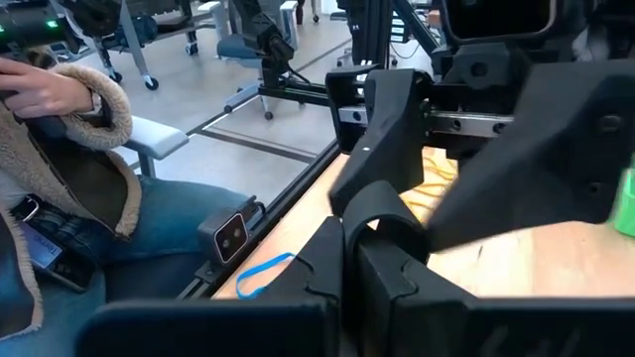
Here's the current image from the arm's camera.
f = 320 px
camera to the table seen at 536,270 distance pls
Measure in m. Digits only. 0.338
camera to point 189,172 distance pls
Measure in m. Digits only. 1.971
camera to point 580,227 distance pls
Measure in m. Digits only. 0.385
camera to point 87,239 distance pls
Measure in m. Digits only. 0.622
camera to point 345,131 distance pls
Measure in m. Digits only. 0.212
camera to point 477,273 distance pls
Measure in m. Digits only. 0.338
